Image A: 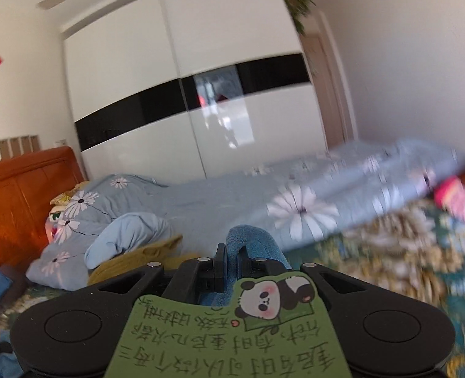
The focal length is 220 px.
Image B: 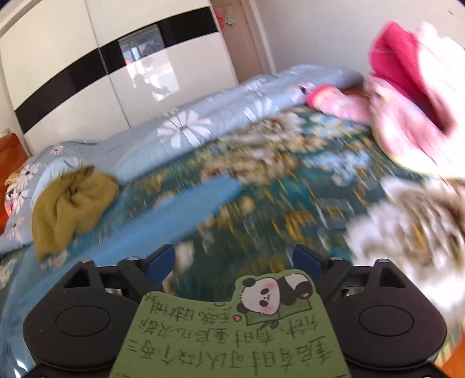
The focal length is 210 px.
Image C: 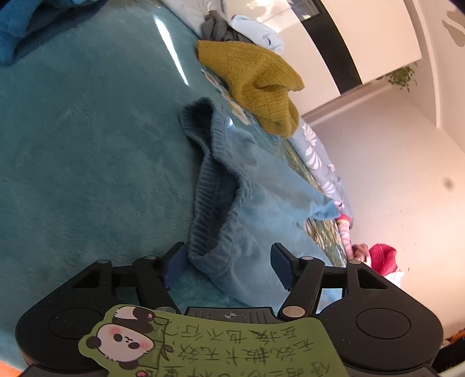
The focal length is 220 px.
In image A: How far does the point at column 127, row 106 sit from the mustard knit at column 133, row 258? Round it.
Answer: 1.6 meters
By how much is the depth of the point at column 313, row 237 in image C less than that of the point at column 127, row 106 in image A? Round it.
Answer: 1.1 meters
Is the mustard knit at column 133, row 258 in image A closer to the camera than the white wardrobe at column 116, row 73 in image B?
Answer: yes
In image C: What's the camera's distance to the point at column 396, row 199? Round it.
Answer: 2.0 meters
